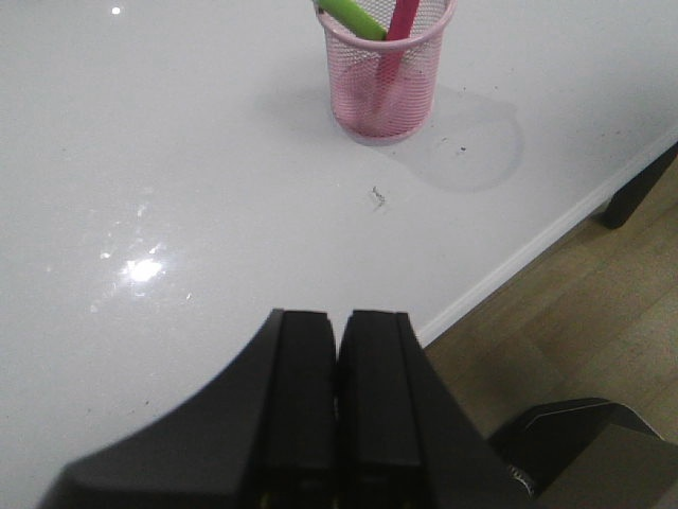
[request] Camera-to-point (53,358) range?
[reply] 33.9 cm
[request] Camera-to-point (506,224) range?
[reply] 36.0 cm
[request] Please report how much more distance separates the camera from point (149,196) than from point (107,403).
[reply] 6.5 cm
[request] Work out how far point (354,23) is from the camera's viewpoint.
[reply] 33.9 cm
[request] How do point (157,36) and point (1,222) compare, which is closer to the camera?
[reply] point (1,222)
